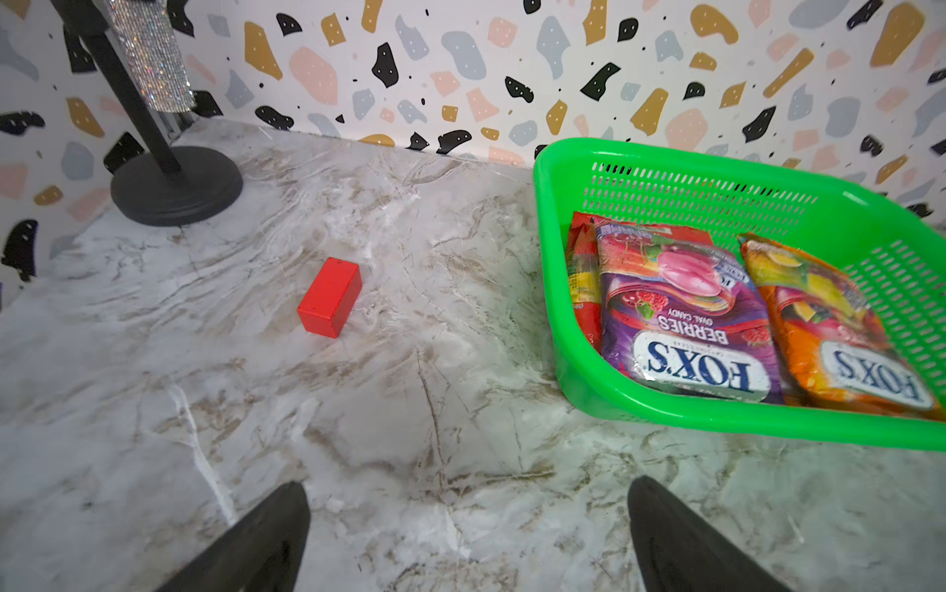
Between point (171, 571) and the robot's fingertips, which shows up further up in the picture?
the robot's fingertips

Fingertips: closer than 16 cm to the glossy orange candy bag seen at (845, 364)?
no

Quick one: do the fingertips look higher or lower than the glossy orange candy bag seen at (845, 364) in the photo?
lower

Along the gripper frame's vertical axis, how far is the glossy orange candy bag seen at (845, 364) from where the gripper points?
down 4.7 cm

